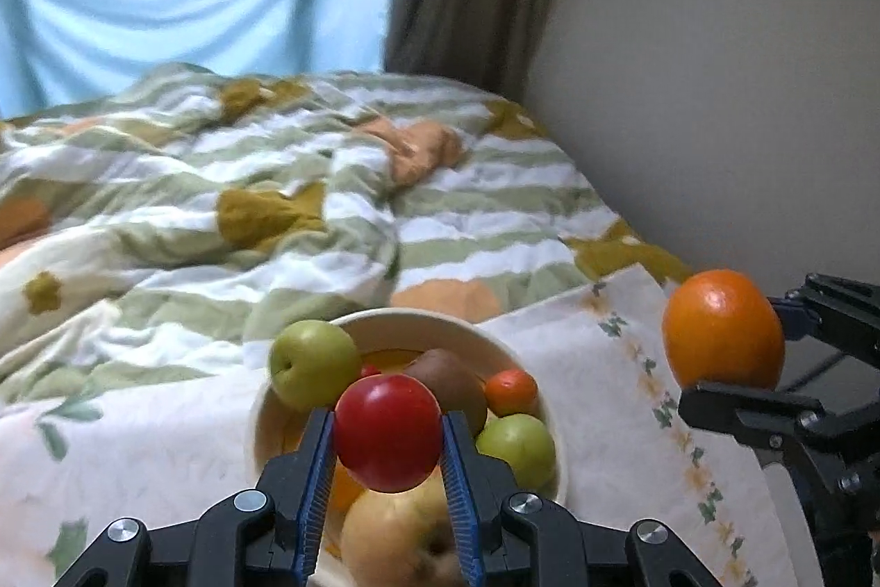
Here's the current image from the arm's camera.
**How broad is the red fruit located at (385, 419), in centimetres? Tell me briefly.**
Close to 2.9 cm.

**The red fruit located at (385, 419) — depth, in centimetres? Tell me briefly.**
About 10.6 cm.

